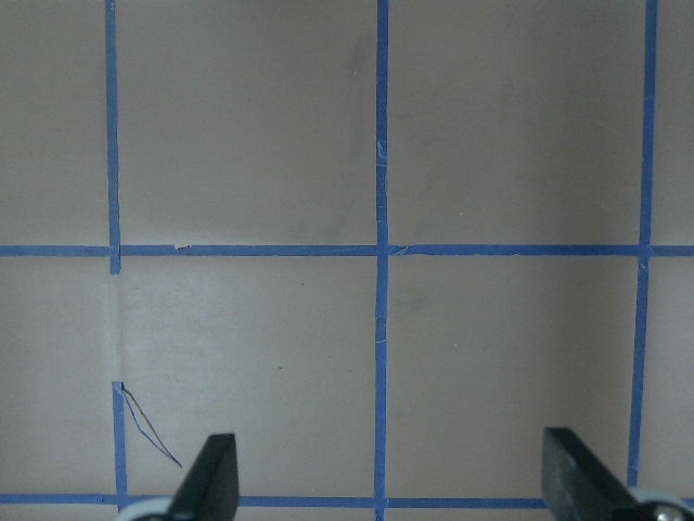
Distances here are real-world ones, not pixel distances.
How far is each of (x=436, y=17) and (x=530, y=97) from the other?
0.109 meters

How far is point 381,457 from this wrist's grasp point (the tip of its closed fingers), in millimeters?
343

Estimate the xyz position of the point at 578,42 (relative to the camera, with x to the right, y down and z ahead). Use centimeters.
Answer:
(20.3, -19.3, 44.6)

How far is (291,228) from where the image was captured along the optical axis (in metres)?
0.462

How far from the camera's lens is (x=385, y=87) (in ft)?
1.480

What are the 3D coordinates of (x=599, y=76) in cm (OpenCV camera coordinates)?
(22.2, -16.4, 44.8)

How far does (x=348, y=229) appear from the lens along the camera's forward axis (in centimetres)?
46.1

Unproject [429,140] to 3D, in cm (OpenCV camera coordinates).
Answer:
(7.3, -10.8, 45.4)

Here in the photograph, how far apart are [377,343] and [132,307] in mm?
231

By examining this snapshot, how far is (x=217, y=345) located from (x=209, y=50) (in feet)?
0.880

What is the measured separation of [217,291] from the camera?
468 millimetres

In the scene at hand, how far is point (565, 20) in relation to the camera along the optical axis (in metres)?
0.444

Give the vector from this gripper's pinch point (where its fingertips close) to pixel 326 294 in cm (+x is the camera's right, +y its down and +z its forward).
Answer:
(-3.2, -2.6, 30.6)

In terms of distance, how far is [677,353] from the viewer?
46.6 centimetres

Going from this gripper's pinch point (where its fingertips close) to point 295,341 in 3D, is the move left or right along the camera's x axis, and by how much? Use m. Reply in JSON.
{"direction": "left", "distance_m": 0.062}

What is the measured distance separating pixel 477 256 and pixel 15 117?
441 mm

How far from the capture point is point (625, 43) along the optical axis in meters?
0.445

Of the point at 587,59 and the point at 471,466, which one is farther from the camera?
the point at 471,466

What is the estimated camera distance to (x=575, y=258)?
46.0 centimetres

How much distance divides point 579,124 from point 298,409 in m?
0.366

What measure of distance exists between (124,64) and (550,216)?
40.8cm

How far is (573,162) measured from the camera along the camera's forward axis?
454mm

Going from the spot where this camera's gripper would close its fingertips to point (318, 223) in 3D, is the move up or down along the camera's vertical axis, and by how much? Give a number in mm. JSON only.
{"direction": "up", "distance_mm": 92}
